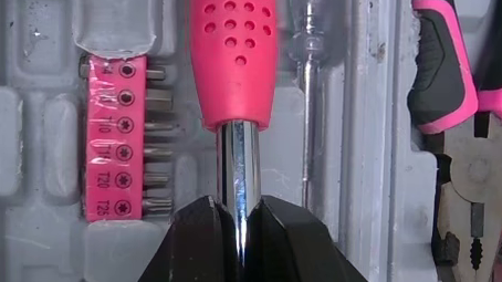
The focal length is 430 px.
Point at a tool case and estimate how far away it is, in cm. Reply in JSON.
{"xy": [41, 277], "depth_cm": 12.4}
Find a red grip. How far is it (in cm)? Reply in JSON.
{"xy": [232, 22], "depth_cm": 9.9}
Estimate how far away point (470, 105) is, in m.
0.133
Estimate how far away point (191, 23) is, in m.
0.104
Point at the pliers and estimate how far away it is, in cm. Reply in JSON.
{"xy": [471, 118], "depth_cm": 13.6}
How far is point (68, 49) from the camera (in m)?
0.125
